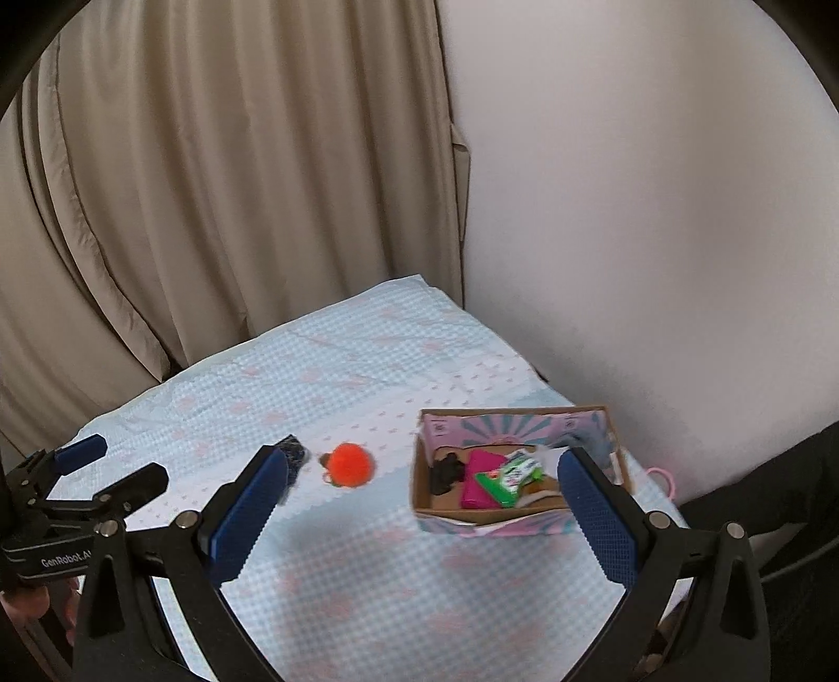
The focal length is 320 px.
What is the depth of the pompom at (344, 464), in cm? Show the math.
Real size ~ 8.4 cm
Opposite edges: (326, 461), (375, 469)
Size in pixels = sqrt((375 - 326)**2 + (469 - 461)**2) = 50 px
Depth = focal length * real size / size in pixels = 320 * 8.4 / 50 = 53.8 cm
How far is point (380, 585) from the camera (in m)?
0.385
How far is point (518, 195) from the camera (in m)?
0.702
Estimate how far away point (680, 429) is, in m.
0.482
